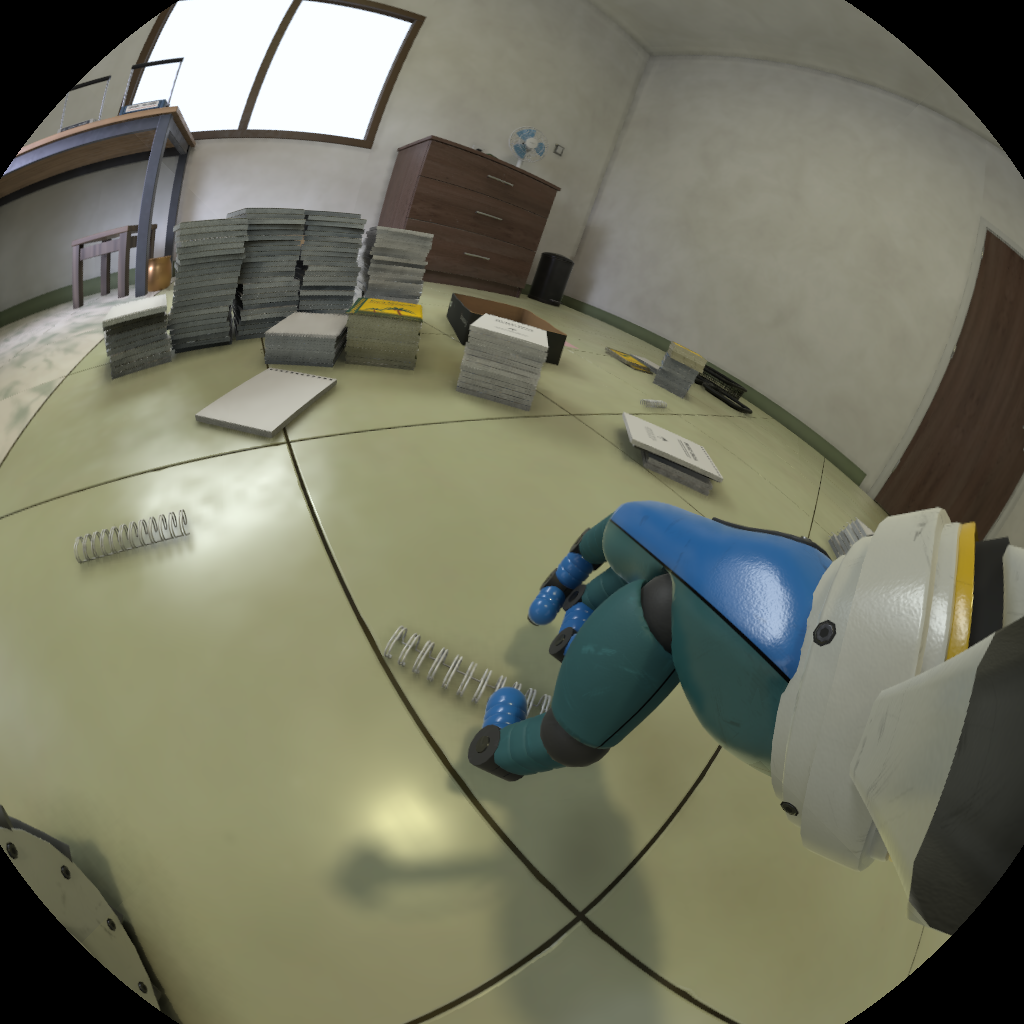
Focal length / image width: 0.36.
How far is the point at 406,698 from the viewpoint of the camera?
0.17m

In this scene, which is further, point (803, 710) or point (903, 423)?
point (903, 423)

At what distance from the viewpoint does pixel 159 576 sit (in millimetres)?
153

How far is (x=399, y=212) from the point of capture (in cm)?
138.2

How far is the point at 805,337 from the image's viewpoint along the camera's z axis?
149.9 cm

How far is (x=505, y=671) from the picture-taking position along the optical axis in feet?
0.64

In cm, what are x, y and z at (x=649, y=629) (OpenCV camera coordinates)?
(3.2, 2.7, 7.8)

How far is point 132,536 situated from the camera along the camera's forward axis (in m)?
0.16

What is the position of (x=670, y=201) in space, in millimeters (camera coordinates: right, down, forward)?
(1134, -2222, 1797)

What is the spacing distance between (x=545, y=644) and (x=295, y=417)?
0.32 m

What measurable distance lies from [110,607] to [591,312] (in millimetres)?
3100

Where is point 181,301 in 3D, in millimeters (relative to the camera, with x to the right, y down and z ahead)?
(-489, -311, 322)

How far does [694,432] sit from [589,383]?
25.4 cm

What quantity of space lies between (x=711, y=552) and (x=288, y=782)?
18.4 cm

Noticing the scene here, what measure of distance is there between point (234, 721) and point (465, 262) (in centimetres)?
215.8

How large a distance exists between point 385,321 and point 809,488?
1.08 m

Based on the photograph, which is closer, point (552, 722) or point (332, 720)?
point (552, 722)

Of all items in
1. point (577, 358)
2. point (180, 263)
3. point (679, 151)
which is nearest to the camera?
point (180, 263)

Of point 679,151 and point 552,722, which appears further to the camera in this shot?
point 679,151

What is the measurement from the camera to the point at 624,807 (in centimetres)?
14.2

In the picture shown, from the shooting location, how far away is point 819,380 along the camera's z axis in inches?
59.48

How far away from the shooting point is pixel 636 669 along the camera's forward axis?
0.247 feet

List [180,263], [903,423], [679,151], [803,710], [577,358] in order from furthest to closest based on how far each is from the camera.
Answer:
1. [679,151]
2. [903,423]
3. [577,358]
4. [180,263]
5. [803,710]
